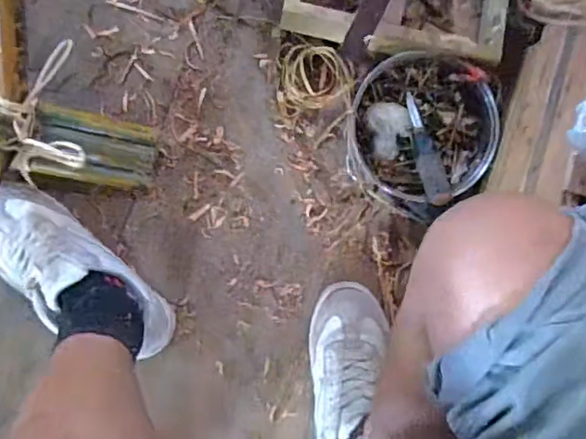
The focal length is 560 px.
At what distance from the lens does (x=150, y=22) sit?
667 mm

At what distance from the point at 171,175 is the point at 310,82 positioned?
201mm

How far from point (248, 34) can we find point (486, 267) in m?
0.47

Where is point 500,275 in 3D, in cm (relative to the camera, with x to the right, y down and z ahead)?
(12.0, 3.2, 31.7)

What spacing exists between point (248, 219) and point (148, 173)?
128 mm

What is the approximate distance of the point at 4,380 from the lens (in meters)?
0.68

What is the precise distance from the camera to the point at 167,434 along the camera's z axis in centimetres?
66.7

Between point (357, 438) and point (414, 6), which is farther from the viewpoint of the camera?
point (414, 6)

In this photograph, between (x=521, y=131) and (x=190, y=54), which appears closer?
(x=521, y=131)

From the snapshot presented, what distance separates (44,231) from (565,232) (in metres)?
0.52

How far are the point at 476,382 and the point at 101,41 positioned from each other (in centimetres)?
56.2

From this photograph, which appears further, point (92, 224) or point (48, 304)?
point (92, 224)

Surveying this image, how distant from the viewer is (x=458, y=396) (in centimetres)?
34.8

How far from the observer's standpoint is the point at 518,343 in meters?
0.31

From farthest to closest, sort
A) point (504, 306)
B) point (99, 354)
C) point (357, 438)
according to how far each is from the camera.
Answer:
point (357, 438), point (99, 354), point (504, 306)

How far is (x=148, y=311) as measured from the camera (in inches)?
24.05

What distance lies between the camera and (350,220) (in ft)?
2.24

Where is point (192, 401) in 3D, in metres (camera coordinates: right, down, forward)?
(-0.116, 0.211, 0.675)

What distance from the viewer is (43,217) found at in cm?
62.2

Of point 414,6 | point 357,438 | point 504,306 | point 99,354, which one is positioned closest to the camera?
point 504,306

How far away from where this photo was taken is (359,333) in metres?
0.65

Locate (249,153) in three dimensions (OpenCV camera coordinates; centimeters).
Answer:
(-5.2, -8.1, 67.6)

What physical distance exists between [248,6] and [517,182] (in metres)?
0.38
